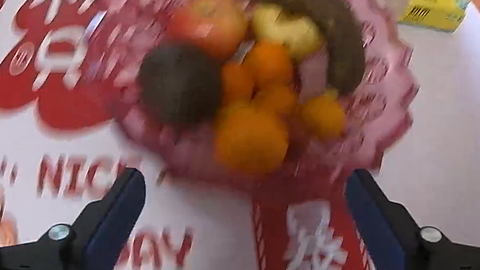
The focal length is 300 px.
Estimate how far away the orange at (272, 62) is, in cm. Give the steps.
True span: about 3.7 cm
Opposite edges: (247, 66), (291, 60)
Span in the image = sqrt((291 - 247)^2 + (66 - 60)^2) = 44 px
Depth = focal length * true span / span in the image = 300 * 3.7 / 44 = 25.2 cm
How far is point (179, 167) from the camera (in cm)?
15.7
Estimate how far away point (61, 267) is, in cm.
5.5
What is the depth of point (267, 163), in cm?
16.4
